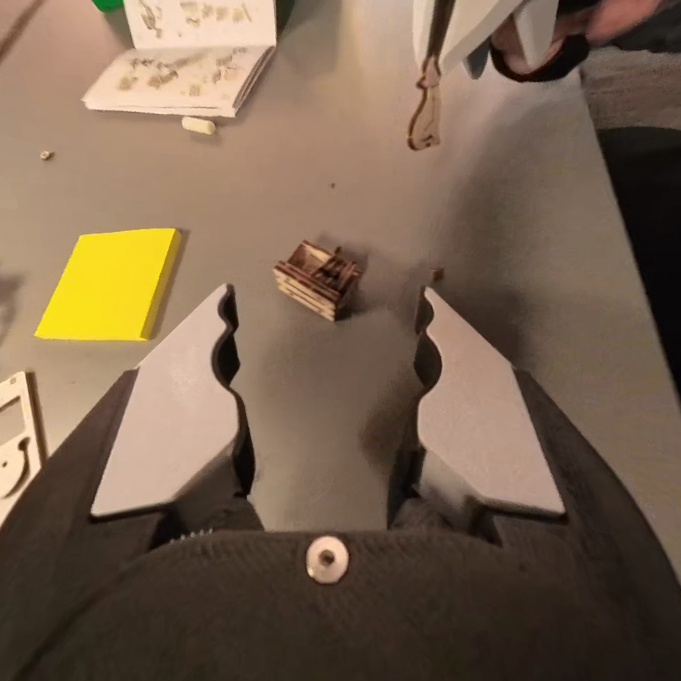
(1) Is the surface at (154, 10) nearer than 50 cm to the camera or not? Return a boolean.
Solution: True
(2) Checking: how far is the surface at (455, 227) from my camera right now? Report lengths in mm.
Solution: About 195 mm
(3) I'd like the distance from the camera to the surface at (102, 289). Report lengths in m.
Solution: About 0.214 m
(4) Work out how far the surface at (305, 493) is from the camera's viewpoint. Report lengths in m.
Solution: About 0.159 m
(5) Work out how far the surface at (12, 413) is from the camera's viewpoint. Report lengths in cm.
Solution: About 20.1 cm
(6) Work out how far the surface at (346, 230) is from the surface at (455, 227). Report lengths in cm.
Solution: About 6.2 cm
